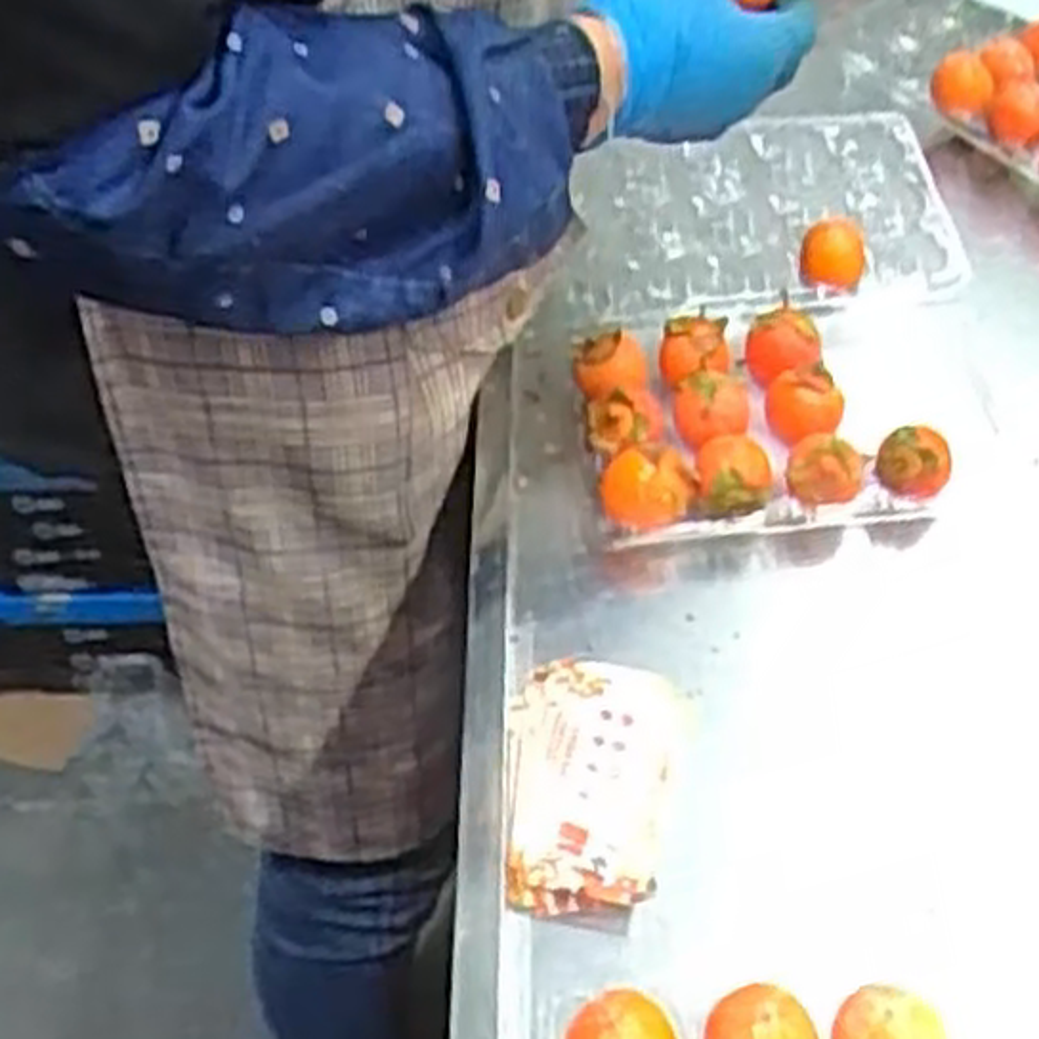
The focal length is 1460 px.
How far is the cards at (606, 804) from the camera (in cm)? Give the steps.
Edges: (588, 660), (588, 913)
Physical size ≈ 10.8 cm
Apparent size = 913 − 660 = 253 px
Depth = focal length × physical size / apparent size = 1460 × 10.8 / 253 = 62.3 cm
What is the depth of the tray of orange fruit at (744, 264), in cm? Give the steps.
Edges: (766, 117), (766, 530)
Physical size ≈ 23.2 cm
Apparent size = 530 − 117 = 413 px
Depth = focal length × physical size / apparent size = 1460 × 23.2 / 413 = 82.0 cm
